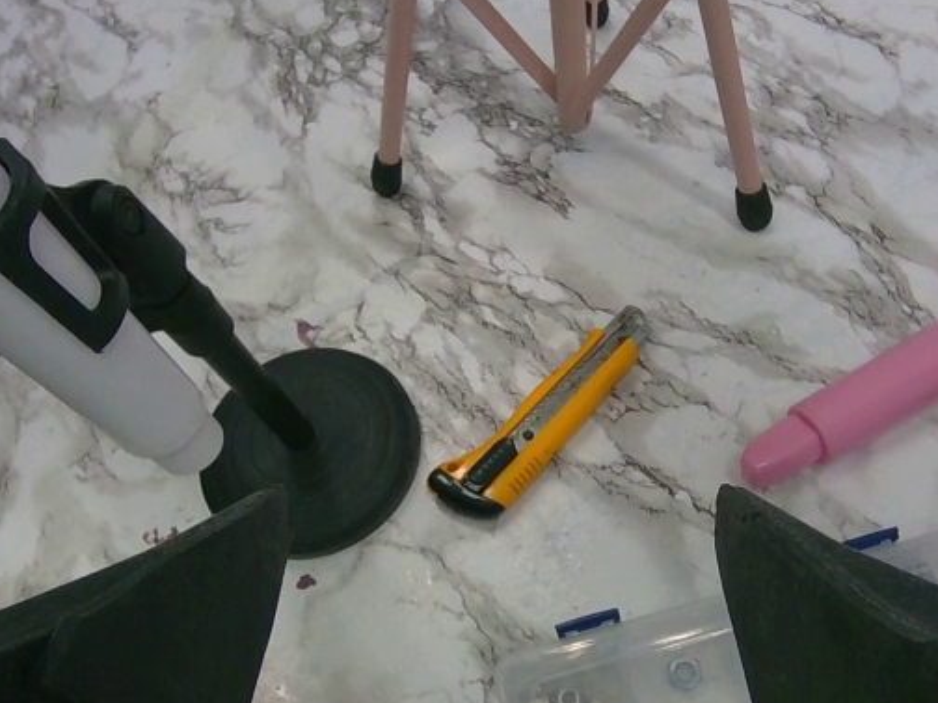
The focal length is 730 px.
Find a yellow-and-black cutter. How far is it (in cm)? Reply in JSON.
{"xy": [540, 421], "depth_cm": 36.5}
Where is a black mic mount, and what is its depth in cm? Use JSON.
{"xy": [308, 452], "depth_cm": 36.7}
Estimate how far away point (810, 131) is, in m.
0.458
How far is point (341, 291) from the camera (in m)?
0.436
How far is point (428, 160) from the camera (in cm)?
48.0
